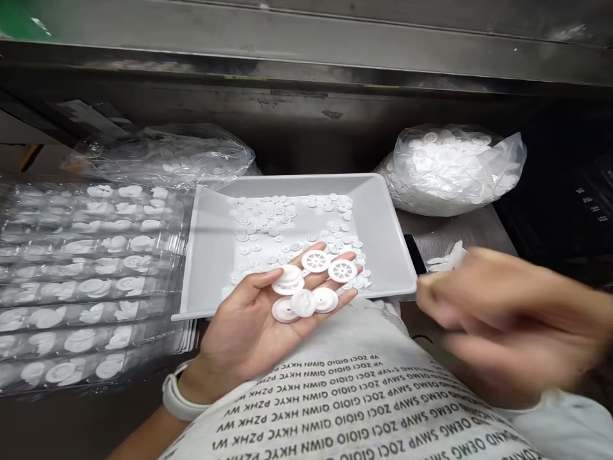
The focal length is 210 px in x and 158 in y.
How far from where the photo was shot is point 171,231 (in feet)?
1.496

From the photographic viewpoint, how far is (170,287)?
17.55 inches

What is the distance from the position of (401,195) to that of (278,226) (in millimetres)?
345

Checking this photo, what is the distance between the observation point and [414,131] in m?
0.428

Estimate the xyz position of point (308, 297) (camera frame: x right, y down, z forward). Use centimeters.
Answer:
(0.3, 7.7, 17.8)

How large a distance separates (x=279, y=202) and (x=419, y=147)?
15.21 inches

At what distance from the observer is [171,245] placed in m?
0.445

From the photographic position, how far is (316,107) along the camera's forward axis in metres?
0.460

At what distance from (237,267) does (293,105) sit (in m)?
0.506

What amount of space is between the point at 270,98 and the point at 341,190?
0.324 meters

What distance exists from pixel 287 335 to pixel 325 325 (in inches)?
2.82

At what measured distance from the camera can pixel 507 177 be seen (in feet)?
1.200

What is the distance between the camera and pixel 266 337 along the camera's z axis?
174 millimetres

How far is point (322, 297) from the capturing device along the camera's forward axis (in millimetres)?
181

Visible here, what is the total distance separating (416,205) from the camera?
19.47 inches

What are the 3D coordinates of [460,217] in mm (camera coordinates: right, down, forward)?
(493, -53, 596)

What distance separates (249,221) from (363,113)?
46.7 centimetres

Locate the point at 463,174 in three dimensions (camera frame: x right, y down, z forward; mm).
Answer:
(304, -142, 360)
